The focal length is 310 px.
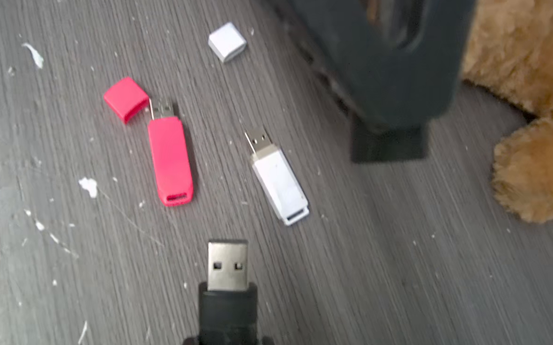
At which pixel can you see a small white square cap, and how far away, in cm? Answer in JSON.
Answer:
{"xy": [227, 42], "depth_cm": 18.6}

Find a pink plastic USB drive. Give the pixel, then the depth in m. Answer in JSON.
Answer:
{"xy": [170, 158], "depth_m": 0.156}

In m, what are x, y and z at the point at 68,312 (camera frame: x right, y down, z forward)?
(-0.097, 0.061, 0.133)

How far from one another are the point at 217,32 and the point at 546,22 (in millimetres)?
179

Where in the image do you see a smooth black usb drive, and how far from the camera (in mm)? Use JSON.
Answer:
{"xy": [228, 318], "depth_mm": 84}

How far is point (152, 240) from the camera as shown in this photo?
0.501 ft

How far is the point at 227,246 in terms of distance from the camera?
0.085m

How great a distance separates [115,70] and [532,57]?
242 mm

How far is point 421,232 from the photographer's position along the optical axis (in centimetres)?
20.6

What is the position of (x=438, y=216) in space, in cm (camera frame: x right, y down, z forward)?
(9.9, 2.6, 21.3)

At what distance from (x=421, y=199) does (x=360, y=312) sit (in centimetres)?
7.8

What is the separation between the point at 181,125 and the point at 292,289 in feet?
0.332

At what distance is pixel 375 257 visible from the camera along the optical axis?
0.630 ft

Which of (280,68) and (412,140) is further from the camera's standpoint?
(280,68)

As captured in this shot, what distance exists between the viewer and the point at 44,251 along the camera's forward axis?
0.135 metres

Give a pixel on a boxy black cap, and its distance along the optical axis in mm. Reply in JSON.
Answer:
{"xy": [388, 144], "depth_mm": 72}

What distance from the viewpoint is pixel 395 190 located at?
0.208 metres

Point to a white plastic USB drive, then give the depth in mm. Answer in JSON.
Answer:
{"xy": [276, 178], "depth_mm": 174}

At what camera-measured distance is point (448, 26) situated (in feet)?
0.199

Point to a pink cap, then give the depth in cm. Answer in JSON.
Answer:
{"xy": [125, 98], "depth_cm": 15.7}

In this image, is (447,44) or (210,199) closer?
(447,44)

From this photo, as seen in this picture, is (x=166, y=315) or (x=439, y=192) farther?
(x=439, y=192)

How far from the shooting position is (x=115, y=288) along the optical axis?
0.466 feet
